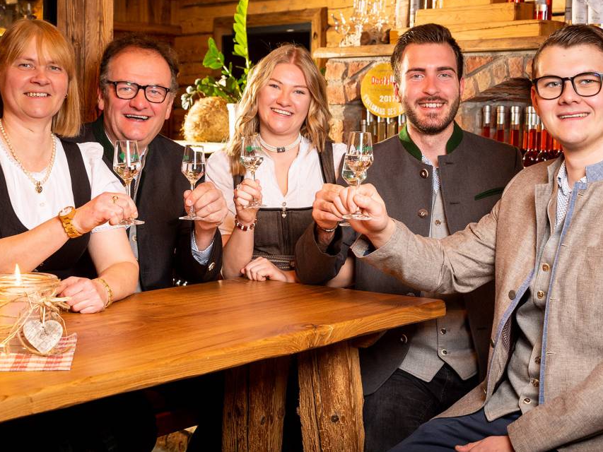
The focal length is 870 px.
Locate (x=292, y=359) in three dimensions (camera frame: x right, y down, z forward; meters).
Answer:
(-0.03, 0.40, 2.61)

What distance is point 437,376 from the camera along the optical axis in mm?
2601

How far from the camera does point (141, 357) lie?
1630 millimetres

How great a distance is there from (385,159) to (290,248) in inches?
16.6

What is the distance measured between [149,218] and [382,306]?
987 millimetres

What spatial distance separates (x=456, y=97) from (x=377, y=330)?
3.22 ft

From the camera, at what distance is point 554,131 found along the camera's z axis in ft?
6.81

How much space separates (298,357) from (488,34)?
2.06 m

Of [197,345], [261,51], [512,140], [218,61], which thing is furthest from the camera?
[261,51]

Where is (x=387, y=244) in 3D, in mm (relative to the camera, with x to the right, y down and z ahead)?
(222, 48, 2233)

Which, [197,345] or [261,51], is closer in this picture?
[197,345]

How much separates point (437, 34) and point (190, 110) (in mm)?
3238

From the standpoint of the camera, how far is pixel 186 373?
1.65 metres

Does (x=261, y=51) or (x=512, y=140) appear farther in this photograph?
(x=261, y=51)

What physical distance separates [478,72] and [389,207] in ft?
4.33

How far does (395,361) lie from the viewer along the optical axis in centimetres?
260

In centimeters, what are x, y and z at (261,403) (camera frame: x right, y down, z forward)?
(-11, 51, 250)

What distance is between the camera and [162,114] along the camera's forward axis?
2959 mm

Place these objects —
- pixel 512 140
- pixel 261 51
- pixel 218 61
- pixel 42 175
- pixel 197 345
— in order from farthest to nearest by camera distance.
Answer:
pixel 261 51 → pixel 218 61 → pixel 512 140 → pixel 42 175 → pixel 197 345

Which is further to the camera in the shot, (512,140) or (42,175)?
(512,140)

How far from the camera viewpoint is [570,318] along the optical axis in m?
1.96

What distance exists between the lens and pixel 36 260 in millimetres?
2122

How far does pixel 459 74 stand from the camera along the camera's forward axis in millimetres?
2840
